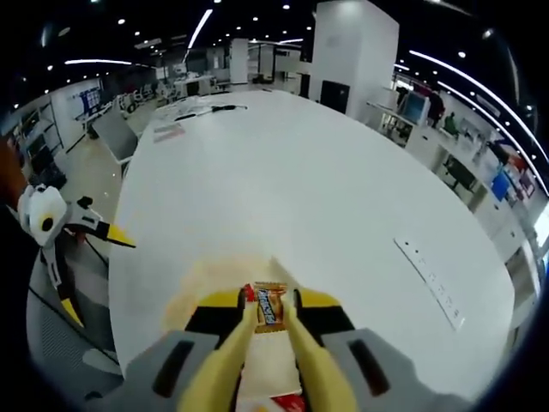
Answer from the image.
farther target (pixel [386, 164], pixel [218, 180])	pixel [386, 164]
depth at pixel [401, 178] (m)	0.50
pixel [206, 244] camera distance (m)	0.30
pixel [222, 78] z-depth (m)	4.54
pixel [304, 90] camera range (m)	2.88
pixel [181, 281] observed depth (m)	0.25
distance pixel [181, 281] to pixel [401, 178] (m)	0.68
